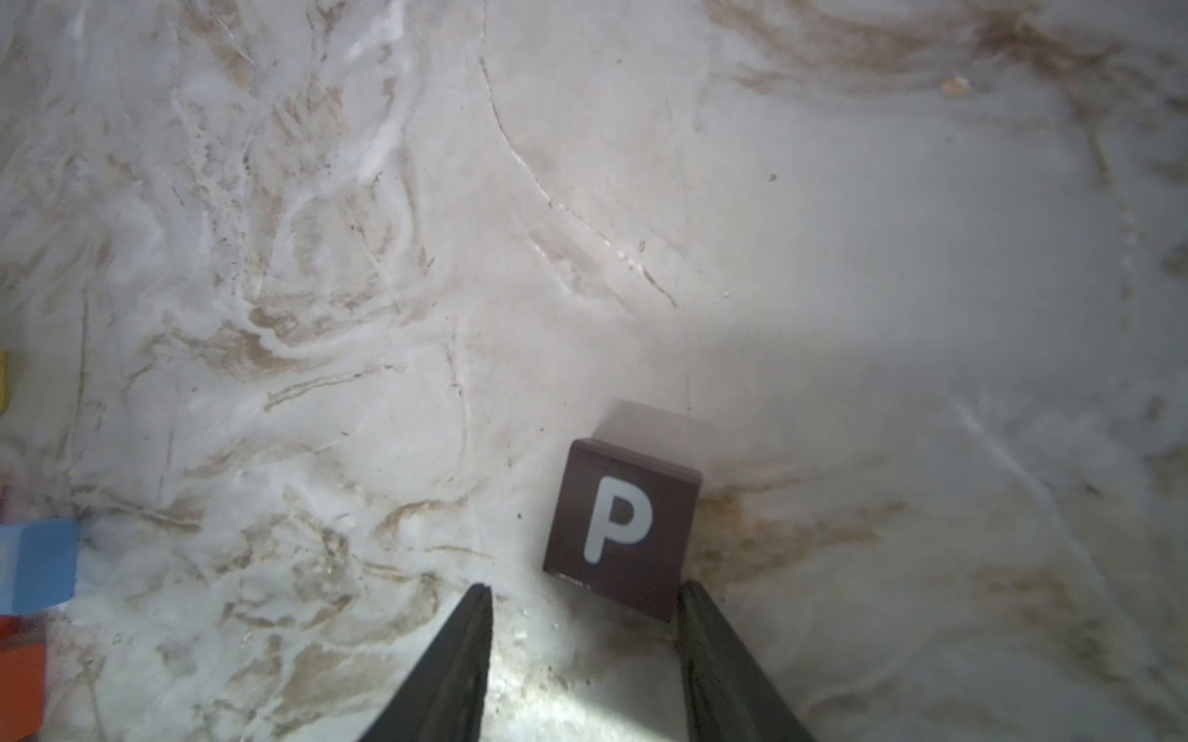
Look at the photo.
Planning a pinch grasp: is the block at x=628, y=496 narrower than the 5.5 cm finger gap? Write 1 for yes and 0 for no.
1

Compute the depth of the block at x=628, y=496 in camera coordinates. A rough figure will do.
It's roughly 4 in from the lens.

